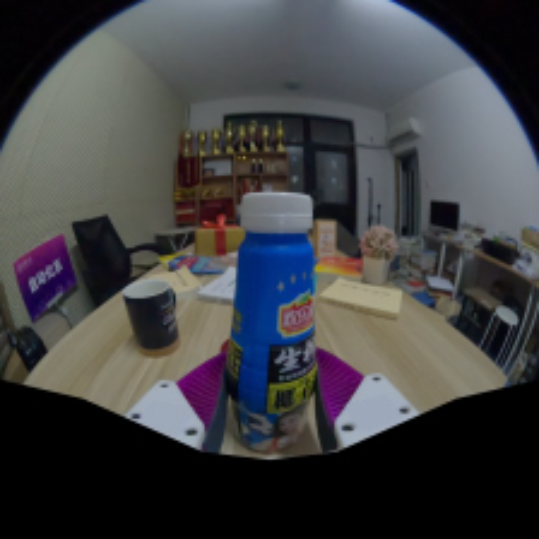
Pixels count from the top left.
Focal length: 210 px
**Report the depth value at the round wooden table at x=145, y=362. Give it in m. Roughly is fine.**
0.25 metres.

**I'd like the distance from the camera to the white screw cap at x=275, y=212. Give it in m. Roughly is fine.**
0.09 metres.

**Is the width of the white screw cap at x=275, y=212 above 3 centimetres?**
No.

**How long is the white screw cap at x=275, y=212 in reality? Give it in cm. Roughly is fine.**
3 centimetres.

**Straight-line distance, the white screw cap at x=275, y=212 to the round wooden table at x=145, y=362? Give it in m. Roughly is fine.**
0.30 metres.

